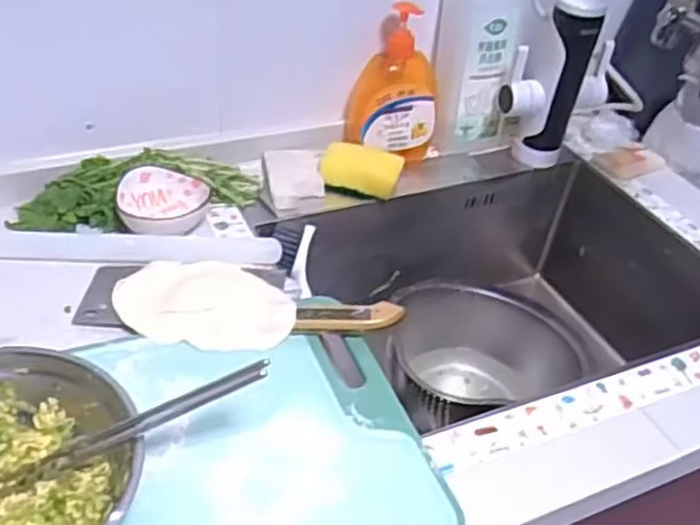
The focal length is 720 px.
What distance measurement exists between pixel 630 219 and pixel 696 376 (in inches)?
9.93

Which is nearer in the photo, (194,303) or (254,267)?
(194,303)

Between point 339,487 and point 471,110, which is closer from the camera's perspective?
point 339,487

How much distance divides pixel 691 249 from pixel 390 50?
0.394 meters

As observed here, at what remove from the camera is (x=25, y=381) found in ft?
1.716

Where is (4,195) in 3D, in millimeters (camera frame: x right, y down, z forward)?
(-357, -69, 733)

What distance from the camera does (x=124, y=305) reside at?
2.055 feet

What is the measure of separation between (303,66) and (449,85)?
23.6cm

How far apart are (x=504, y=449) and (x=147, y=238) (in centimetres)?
38.8

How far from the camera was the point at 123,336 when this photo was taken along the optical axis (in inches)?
24.10

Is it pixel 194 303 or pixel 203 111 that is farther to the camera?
pixel 203 111

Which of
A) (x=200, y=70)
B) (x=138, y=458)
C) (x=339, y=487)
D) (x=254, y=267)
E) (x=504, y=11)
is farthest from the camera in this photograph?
(x=200, y=70)

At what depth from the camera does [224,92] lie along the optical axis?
1.002m

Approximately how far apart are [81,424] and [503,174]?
0.589 metres

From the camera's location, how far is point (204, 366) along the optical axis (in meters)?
0.602

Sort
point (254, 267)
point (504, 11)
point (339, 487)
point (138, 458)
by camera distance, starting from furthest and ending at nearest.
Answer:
point (504, 11) > point (254, 267) > point (339, 487) > point (138, 458)

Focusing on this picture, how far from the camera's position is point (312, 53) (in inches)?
38.57

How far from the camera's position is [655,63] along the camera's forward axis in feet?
3.102

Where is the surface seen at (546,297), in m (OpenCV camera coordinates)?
(0.272, 0.049, 1.002)

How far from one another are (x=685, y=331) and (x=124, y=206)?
64.5cm

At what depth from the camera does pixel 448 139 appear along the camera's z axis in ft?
2.895

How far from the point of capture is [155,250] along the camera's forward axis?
69.8 cm

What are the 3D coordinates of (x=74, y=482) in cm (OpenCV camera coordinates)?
(-19.3, 15.4, 49.3)
